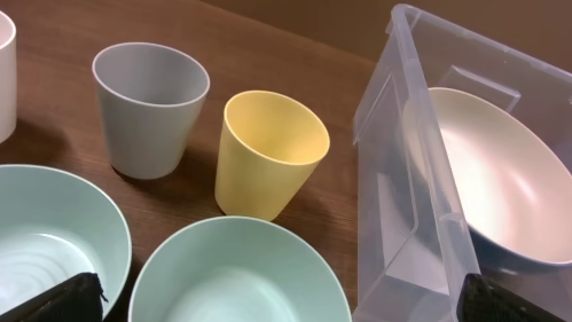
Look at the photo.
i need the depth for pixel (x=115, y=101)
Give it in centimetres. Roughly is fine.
About 23cm.
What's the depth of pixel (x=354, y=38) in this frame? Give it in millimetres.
The depth is 592mm.
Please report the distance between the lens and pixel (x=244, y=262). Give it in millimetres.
I'd say 252mm.
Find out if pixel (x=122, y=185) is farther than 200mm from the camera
yes
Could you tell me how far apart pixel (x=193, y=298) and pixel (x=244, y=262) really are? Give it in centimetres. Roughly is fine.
That's roughly 4cm.
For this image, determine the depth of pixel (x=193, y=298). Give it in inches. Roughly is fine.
Around 9in.
